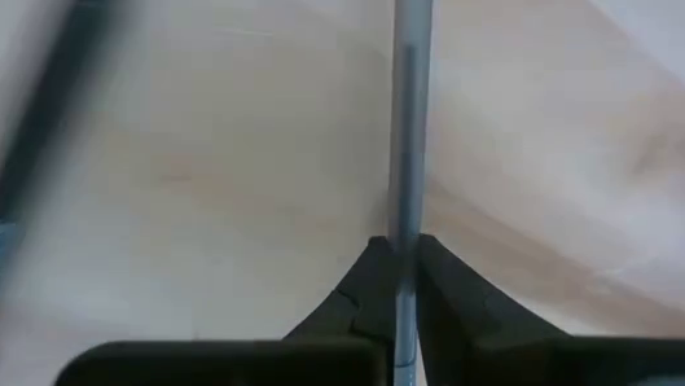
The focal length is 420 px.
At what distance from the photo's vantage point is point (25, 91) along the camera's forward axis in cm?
9.0

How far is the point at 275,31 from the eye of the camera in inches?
3.86

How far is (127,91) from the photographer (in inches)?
3.72

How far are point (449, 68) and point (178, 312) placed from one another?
0.097 meters

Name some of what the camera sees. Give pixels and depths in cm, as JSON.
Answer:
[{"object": "dark pen", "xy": [33, 167], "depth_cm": 9.4}, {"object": "thin grey pen", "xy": [405, 210], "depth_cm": 12.0}]

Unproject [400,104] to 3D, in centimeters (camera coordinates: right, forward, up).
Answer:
(1.6, 11.0, 2.3)

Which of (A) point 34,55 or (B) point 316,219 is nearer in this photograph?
(A) point 34,55

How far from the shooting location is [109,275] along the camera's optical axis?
10.6 centimetres

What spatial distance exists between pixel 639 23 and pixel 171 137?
13.6cm

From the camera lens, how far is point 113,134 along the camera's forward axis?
0.316ft

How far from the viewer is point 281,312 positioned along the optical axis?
12.0cm

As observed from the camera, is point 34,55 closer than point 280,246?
Yes

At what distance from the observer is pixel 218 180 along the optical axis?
0.345 ft

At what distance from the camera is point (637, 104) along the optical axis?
0.128m

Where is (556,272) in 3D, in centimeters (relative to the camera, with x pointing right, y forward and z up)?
(7.3, 14.1, -2.7)

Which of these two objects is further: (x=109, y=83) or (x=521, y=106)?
(x=521, y=106)

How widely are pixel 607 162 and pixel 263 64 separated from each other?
112 millimetres
